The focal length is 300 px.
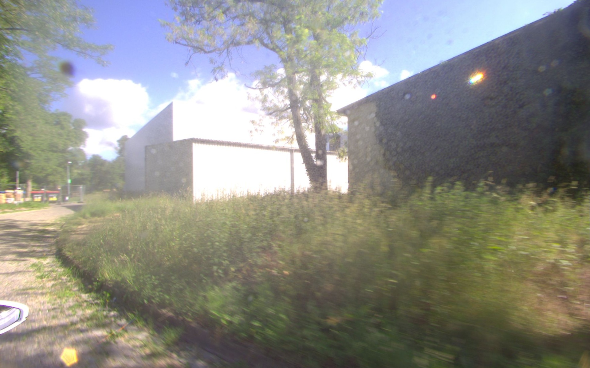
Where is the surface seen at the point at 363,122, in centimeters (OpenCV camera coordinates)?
(277, -262, 1218)

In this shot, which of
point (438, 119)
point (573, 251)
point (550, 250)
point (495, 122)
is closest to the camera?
point (573, 251)

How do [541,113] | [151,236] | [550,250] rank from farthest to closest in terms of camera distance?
1. [541,113]
2. [151,236]
3. [550,250]

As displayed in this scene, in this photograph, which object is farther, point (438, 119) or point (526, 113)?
point (438, 119)

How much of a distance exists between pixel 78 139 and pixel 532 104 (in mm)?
83232

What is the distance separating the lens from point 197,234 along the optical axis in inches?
202

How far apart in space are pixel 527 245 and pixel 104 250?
7.02m

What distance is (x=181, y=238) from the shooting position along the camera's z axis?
524 centimetres

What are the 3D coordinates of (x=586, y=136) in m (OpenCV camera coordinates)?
(6.57, -1.15, 6.82)

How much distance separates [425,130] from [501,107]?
226cm

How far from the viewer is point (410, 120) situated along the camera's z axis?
33.6ft

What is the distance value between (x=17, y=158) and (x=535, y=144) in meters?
48.2

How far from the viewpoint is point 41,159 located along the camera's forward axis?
108 feet

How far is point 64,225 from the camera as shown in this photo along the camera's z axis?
41.9 feet

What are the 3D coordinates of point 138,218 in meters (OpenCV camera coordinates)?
(-3.43, 0.60, 6.61)

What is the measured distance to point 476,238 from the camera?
3.16 meters

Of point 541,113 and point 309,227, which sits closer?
point 309,227

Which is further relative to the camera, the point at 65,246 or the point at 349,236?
the point at 65,246

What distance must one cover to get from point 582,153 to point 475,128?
2.50m

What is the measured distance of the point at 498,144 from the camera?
26.8 ft

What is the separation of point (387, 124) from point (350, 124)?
1.96 meters

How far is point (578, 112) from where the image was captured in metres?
6.93

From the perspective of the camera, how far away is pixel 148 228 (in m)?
5.66
